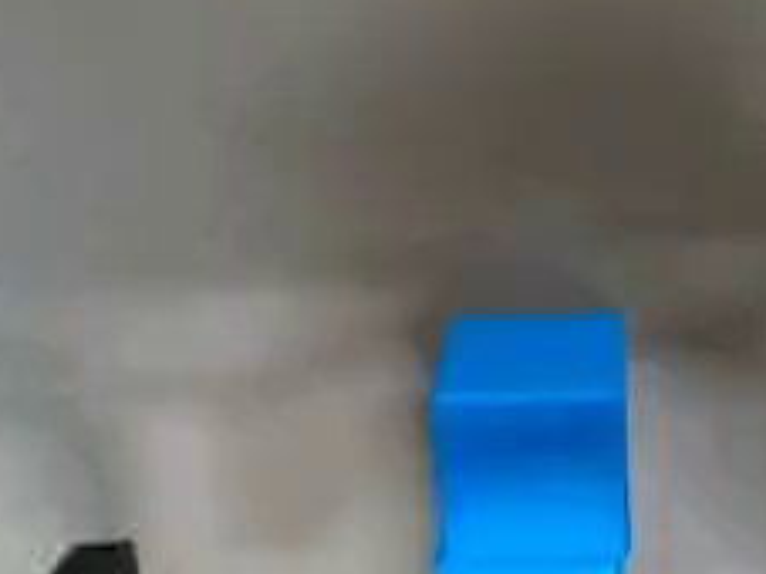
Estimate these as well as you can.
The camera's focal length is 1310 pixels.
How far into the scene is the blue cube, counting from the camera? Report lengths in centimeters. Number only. 13
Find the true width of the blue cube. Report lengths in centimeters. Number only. 2
